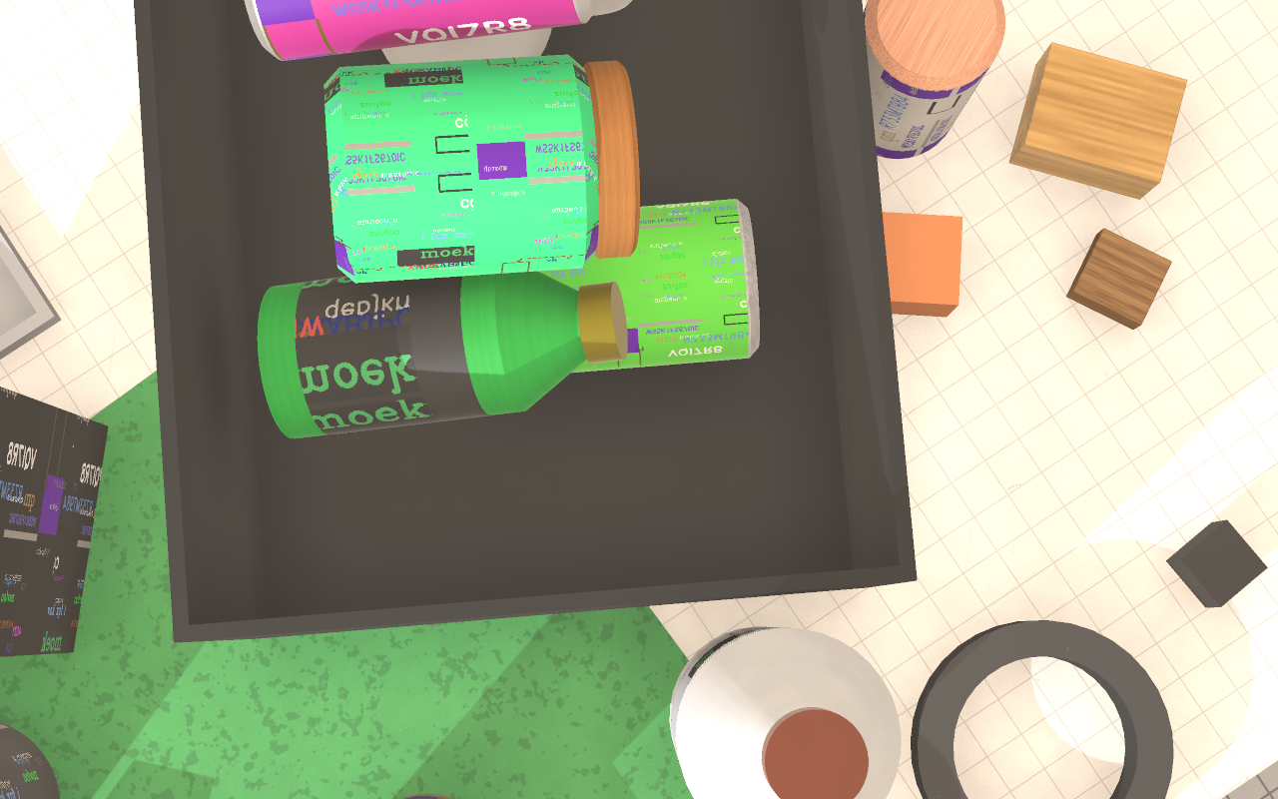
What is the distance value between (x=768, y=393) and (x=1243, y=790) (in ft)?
3.252

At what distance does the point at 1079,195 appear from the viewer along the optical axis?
38.16 inches

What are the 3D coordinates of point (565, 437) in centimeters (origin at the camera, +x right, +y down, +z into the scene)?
(-3.1, 1.6, 95.4)

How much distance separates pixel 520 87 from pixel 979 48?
176 millimetres

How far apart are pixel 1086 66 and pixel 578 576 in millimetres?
302

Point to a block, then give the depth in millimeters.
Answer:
(1118, 279), 948 millimeters

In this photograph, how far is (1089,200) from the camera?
969 mm

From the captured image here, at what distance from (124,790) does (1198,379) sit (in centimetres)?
48.9

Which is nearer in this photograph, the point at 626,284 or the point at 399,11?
the point at 399,11

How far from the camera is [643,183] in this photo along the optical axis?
965 mm

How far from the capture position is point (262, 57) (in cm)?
97.0

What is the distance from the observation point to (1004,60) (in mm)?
975

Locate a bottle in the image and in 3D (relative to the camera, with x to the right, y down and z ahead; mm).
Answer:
(426, 348), at (-79, -19, 837)

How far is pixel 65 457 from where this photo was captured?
894mm

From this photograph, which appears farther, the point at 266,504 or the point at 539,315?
the point at 266,504

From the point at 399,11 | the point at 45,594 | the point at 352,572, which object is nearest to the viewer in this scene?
the point at 399,11

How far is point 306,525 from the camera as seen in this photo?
950mm

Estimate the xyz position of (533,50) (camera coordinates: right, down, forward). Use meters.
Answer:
(-0.045, -0.148, 0.949)

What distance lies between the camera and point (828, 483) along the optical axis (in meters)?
0.952
